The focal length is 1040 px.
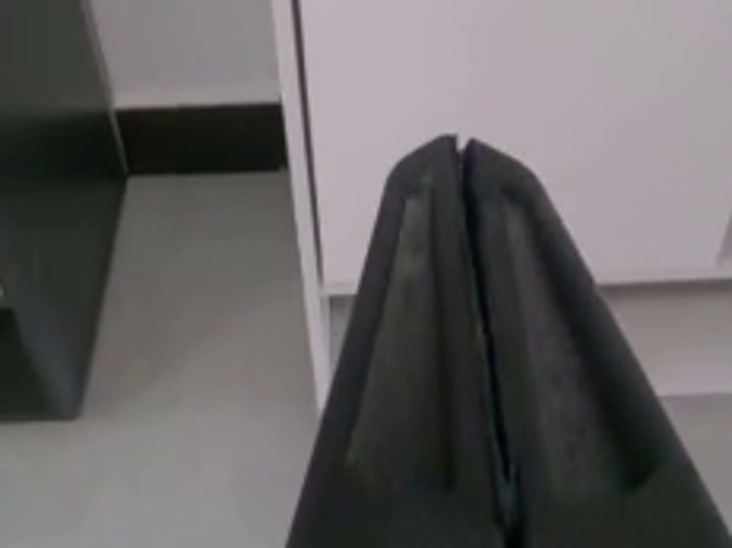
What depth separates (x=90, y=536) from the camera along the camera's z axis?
1.648ft

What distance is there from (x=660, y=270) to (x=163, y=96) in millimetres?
316

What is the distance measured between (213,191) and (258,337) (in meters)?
0.114

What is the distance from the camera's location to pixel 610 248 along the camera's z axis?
1.493 ft

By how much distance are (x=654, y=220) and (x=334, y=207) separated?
0.137 metres

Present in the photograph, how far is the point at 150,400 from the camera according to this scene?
1.794ft

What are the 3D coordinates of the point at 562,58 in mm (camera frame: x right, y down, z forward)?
(72, -79, 377)

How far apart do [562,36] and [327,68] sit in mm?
86

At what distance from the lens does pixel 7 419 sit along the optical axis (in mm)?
536

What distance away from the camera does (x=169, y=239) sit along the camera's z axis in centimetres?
61.4

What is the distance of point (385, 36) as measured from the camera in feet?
1.206

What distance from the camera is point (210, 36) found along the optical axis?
595 millimetres

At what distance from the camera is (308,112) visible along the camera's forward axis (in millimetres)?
397

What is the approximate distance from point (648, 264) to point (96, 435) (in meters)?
0.287

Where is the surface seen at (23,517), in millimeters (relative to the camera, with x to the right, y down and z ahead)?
(-166, 118, 510)

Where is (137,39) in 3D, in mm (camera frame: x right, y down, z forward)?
(-132, -136, 596)

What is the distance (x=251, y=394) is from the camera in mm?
547
